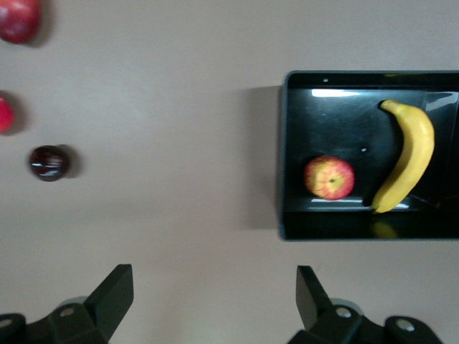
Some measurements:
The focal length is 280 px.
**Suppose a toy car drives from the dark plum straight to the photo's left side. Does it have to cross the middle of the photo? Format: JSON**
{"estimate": "no"}

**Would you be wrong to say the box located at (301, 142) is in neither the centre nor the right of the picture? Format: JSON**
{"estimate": "yes"}

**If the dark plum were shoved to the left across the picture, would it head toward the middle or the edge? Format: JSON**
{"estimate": "the edge"}

